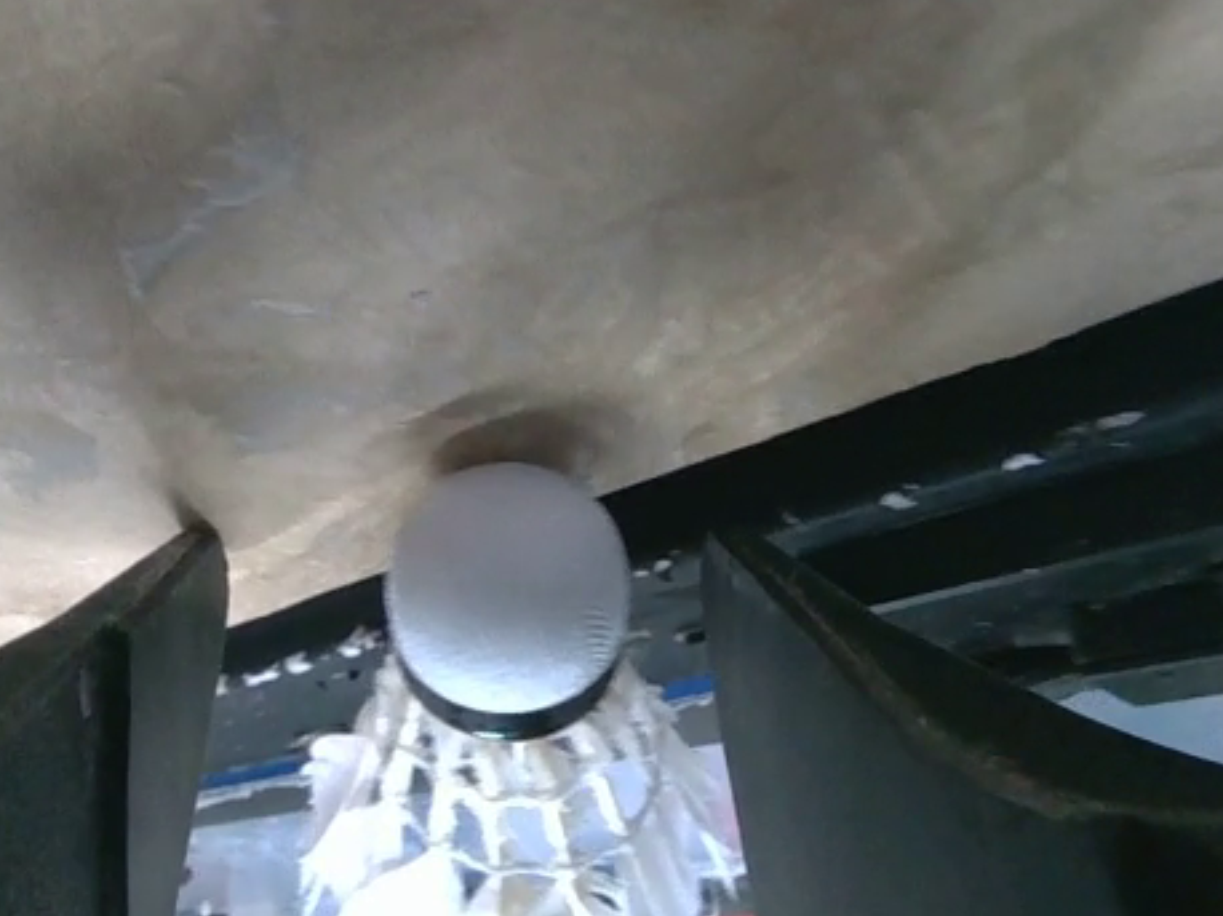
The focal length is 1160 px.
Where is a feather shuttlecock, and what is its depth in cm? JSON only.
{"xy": [506, 599], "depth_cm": 11.7}
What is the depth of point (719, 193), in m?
0.09
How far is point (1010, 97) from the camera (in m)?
0.08
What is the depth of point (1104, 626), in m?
0.15
